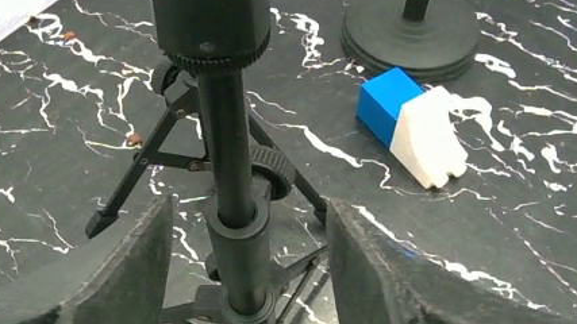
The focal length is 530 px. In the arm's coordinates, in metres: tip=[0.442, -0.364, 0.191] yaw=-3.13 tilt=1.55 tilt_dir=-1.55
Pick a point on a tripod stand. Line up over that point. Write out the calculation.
Tripod stand: at (227, 157)
Going straight down, the gripper lands at: (248, 210)
Error right in the picture: about -0.003 m
Error up in the picture: about -0.004 m
Picture right, in the arm's axes = (cos(yaw), sin(yaw)) = (cos(-3.13), sin(-3.13)) = (-1.000, -0.012)
Picture up, in the arm's axes = (-sin(yaw), cos(yaw)) = (0.012, -1.000)
Move = error right * picture right + error up * picture up = -0.003 * (-1.000, -0.012) + (-0.004) * (0.012, -1.000) = (0.003, 0.004) m
Target = tip + move = (0.442, -0.364) + (0.003, 0.004) = (0.445, -0.360) m
Length of the move = sqrt(0.003^2 + 0.004^2) = 0.005 m
Lined up to begin with (within 0.02 m)? 0.005 < 0.02, so yes
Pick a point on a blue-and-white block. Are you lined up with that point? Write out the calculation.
Blue-and-white block: at (414, 122)
Going straight down, the gripper lands at: (248, 210)
Error right in the picture: about 0.096 m
Error up in the picture: about 0.138 m
Picture right, in the arm's axes = (cos(yaw), sin(yaw)) = (cos(-3.13), sin(-3.13)) = (-1.000, -0.012)
Picture up, in the arm's axes = (-sin(yaw), cos(yaw)) = (0.012, -1.000)
Move = error right * picture right + error up * picture up = 0.096 * (-1.000, -0.012) + 0.138 * (0.012, -1.000) = (-0.094, -0.139) m
Target = tip + move = (0.442, -0.364) + (-0.094, -0.139) = (0.348, -0.503) m
Length of the move = sqrt((-0.094)^2 + (-0.139)^2) = 0.168 m
Lined up (within 0.02 m)? 0.168 >= 0.02, so no
